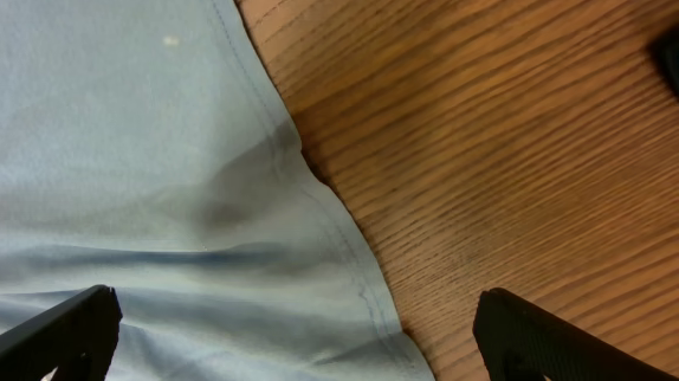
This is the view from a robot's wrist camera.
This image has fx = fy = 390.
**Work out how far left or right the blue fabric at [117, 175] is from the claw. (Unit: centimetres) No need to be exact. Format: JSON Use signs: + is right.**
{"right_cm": -10}

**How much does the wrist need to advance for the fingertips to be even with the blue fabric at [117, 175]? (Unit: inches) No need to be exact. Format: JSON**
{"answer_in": 4}

